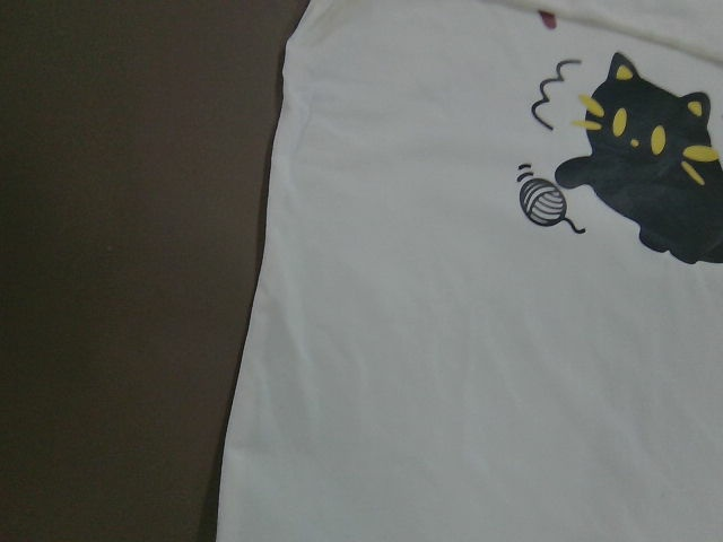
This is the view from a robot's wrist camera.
Camera distance of the spot at (673, 112)?
A. 342 mm B. 2236 mm C. 640 mm D. 1196 mm
Answer:
A
Tell me the distance from the viewpoint to the spot at (348, 518).
A. 512 mm B. 981 mm C. 267 mm
Answer:
C
what's the real distance the spot at (388, 53) to the spot at (348, 518)
A. 539 mm B. 116 mm C. 250 mm
Answer:
C
How far does the camera sit from the spot at (491, 320)?
A. 296 mm B. 1128 mm C. 722 mm D. 462 mm
Answer:
A
Has the spot at (506, 498) got more than 200 mm of space between it and the camera?
A. No B. Yes
Answer:
B
Tell me how far it is between the spot at (673, 112) and the spot at (301, 252).
A. 122 mm B. 179 mm C. 263 mm
Answer:
C
At what distance from the camera does the spot at (388, 53) appear?
A. 1276 mm B. 140 mm C. 293 mm D. 611 mm
Answer:
C
